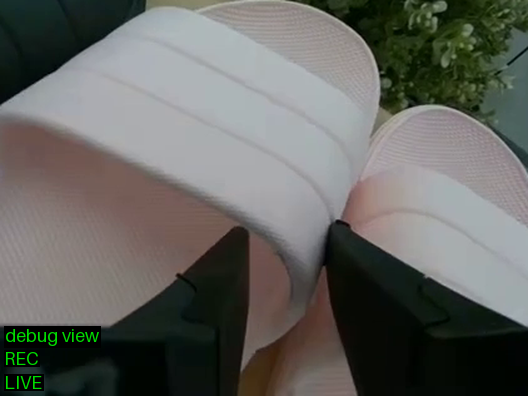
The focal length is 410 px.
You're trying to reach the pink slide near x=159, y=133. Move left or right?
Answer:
left
